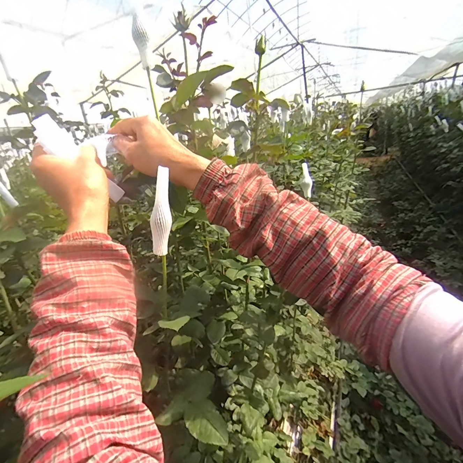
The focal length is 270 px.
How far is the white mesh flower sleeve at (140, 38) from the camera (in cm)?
39.6
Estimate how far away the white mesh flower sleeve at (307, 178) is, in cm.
77.3
